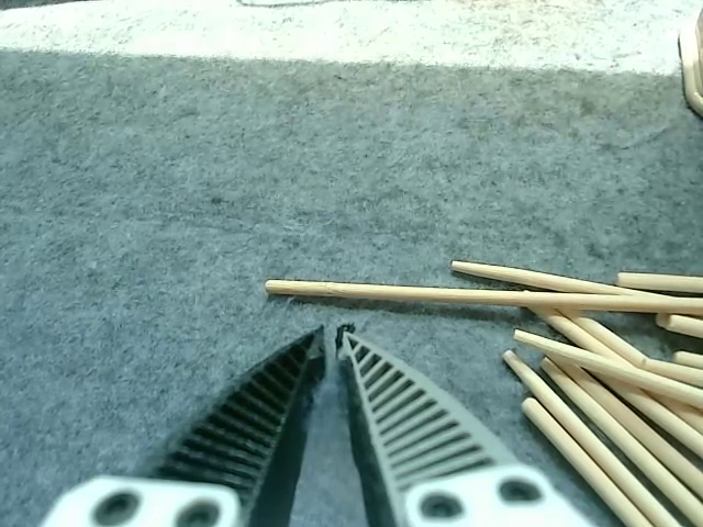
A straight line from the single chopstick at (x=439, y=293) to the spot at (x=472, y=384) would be 3.4cm long.
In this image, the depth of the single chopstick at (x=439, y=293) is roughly 18.5cm.
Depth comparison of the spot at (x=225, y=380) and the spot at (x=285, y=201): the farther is the spot at (x=285, y=201).
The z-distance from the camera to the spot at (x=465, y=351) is 18.0cm.
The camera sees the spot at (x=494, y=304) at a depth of 18.5cm.
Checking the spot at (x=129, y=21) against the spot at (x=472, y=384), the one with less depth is the spot at (x=472, y=384).
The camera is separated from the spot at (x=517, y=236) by 20.0cm.
